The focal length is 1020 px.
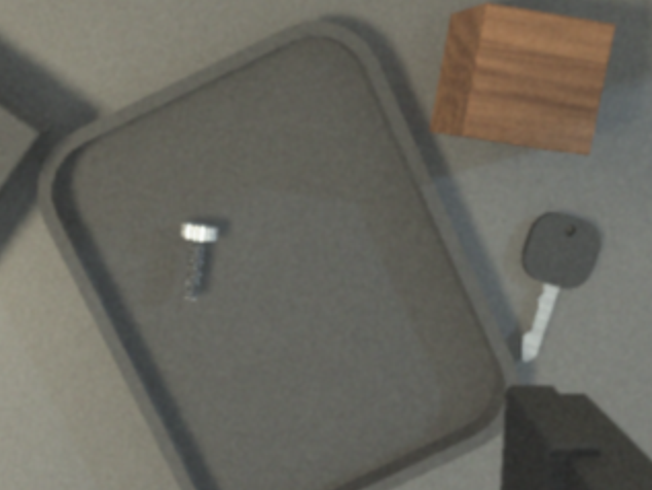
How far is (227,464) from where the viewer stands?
0.361 m

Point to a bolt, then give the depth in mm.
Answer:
(196,254), 340 mm

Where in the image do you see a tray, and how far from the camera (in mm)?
(295, 289), 356 mm

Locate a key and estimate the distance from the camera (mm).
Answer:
(556,266), 369 mm

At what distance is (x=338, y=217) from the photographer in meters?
0.355

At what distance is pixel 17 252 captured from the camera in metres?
0.342

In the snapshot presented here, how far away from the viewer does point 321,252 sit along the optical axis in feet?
1.167

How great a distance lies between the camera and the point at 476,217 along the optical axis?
1.201ft

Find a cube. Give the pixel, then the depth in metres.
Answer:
(523, 77), 0.320 metres

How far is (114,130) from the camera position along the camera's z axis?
0.338m

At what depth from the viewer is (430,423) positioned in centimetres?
37.1

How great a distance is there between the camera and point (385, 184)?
0.356 metres
